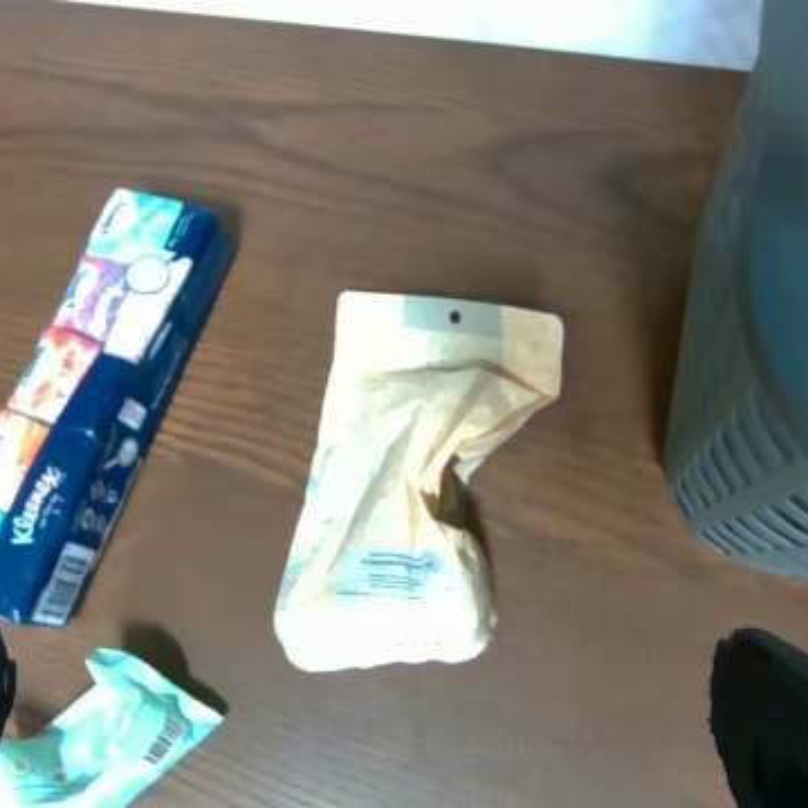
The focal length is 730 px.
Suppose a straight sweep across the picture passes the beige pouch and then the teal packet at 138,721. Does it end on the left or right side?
left

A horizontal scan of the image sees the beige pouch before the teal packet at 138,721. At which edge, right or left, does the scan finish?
left

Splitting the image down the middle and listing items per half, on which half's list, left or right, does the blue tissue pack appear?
left

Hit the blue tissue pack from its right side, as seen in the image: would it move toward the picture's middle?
no

